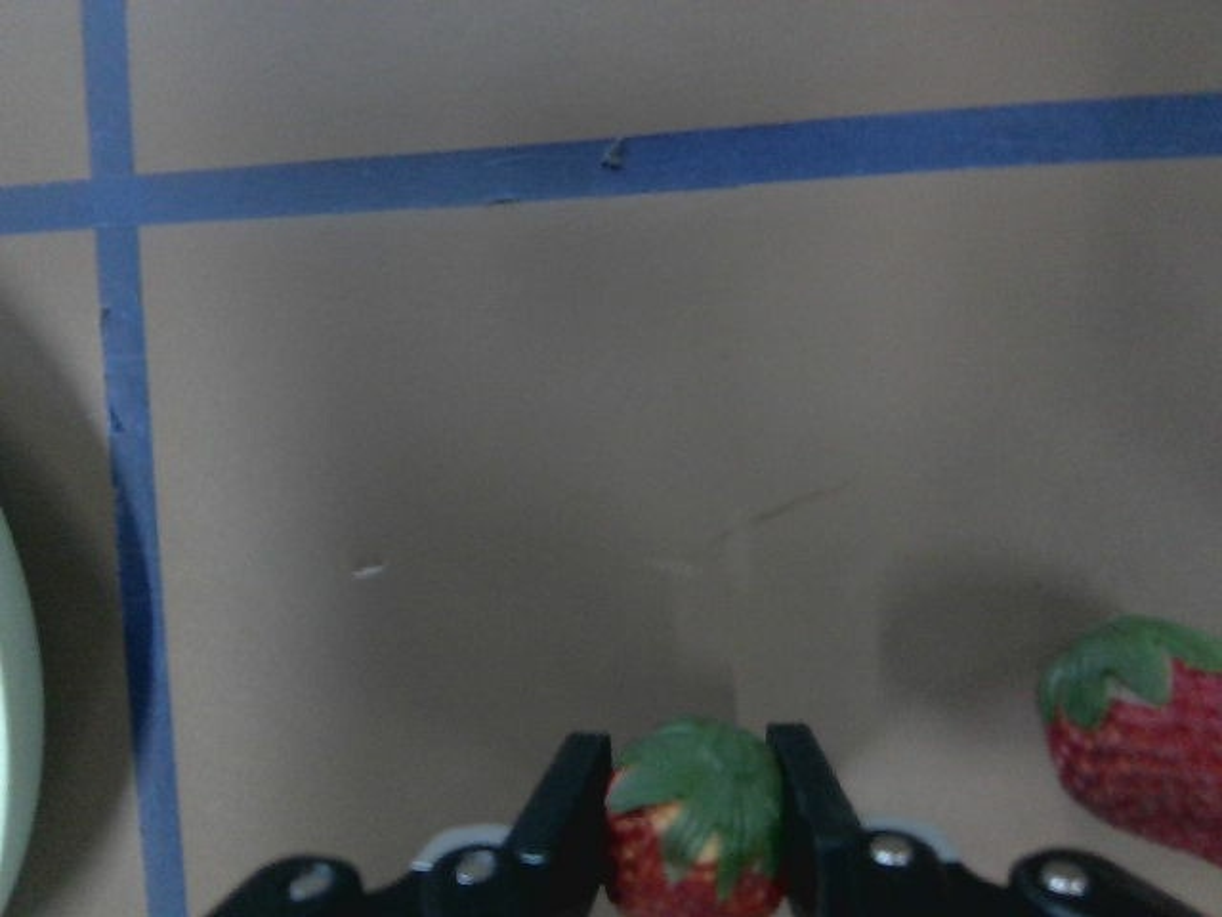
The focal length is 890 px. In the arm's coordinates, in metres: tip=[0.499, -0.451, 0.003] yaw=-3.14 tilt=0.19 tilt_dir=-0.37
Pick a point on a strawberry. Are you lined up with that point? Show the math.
Strawberry: pixel (694, 797)
Spot straight below the gripper: (681, 780)
Error right in the picture ≈ 0.005 m
Error up in the picture ≈ 0.007 m
Picture right, in the arm's axes = (cos(yaw), sin(yaw)) = (cos(-3.14), sin(-3.14)) = (-1.000, -0.002)
Picture up, in the arm's axes = (-sin(yaw), cos(yaw)) = (0.002, -1.000)
Move = error right × picture right + error up × picture up = 0.005 × (-1.000, -0.002) + 0.007 × (0.002, -1.000) = (-0.005, -0.007) m
Goal = tip + move = (0.499, -0.451) + (-0.005, -0.007) = (0.494, -0.458) m
Length of the move = √((-0.005)² + (-0.007)²) = 0.009 m
Lined up (within 0.02 m)? 0.009 < 0.02, so yes
